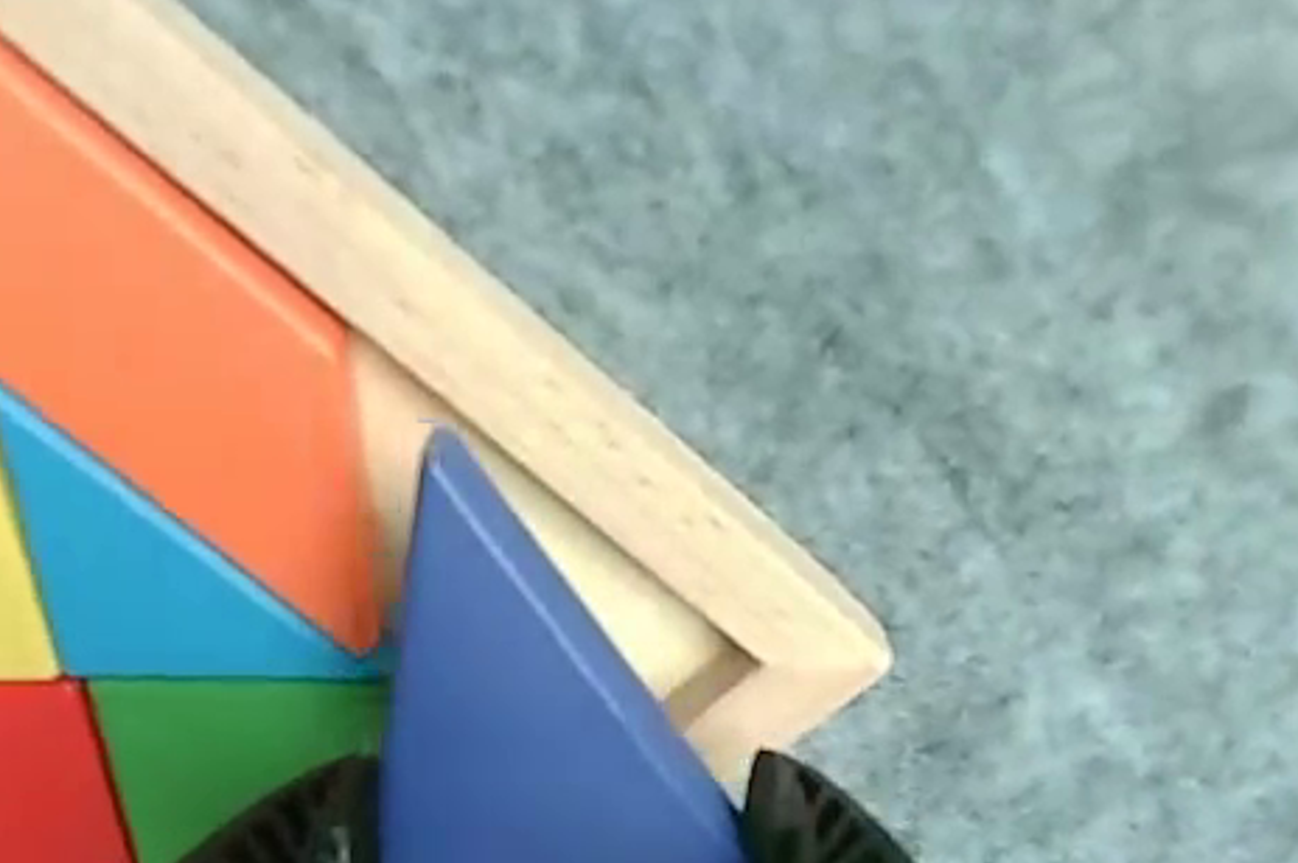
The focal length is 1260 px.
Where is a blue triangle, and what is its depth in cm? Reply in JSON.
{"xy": [556, 825], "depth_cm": 11.8}
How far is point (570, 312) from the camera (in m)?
0.120
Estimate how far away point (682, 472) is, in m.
0.120
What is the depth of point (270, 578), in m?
0.128
